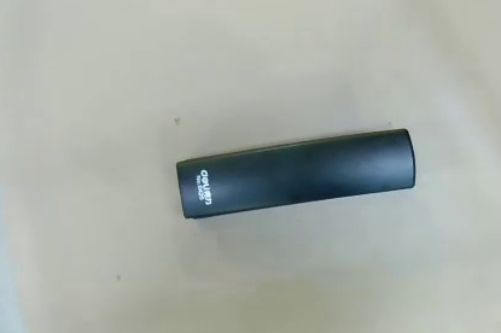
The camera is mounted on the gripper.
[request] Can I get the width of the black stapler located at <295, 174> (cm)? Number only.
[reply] 2.7
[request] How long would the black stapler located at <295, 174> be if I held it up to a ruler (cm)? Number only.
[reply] 11.1
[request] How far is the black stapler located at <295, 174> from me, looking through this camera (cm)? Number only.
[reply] 19.4
